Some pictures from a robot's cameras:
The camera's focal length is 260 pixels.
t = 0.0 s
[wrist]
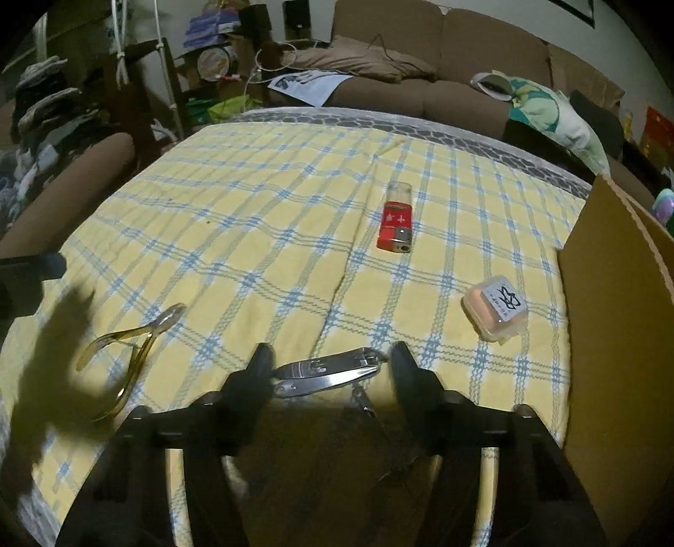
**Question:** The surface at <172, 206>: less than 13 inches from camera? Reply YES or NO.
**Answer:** YES

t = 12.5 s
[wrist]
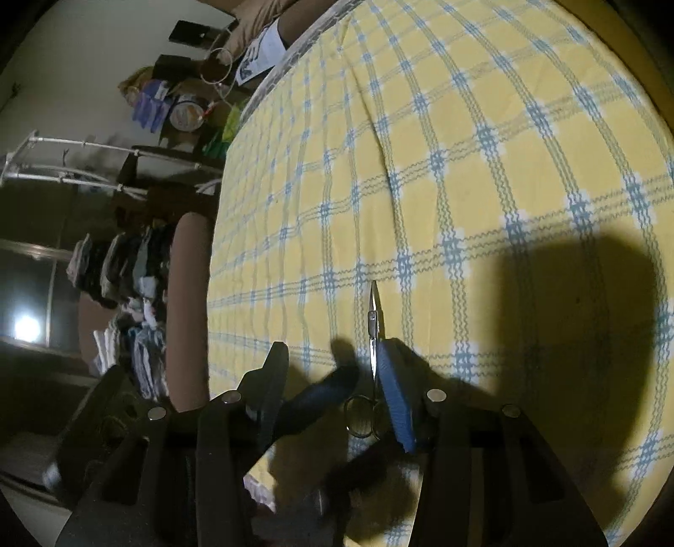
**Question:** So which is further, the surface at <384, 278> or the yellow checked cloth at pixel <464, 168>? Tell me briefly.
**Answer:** Farther: the surface at <384, 278>

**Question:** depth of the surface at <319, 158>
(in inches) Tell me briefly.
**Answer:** The camera is 7.2 inches from the surface at <319, 158>.

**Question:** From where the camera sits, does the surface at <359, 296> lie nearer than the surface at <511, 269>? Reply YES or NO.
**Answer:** NO

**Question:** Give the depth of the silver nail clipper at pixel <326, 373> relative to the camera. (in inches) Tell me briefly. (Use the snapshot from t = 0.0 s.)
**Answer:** It's roughly 4.5 inches from the lens.

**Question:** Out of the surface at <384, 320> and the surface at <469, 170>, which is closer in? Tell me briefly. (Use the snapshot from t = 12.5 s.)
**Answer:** The surface at <469, 170> is nearer the lens.

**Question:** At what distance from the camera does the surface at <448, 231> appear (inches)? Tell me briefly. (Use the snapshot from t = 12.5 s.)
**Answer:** Close to 4.1 inches.

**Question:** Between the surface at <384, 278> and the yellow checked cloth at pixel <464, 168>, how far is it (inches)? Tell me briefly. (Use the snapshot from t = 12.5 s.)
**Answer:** It's about 2.6 inches.

